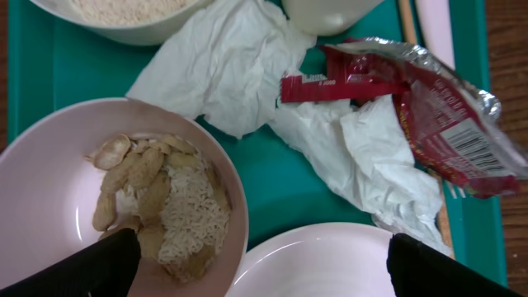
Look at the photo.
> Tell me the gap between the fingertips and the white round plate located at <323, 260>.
roughly 10 centimeters
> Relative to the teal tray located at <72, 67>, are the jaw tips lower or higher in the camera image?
lower
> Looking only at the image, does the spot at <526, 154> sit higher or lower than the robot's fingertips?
higher
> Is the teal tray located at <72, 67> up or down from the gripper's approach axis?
up
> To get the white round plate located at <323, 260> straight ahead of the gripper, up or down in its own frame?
down
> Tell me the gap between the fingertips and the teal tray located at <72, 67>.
roughly 17 centimeters
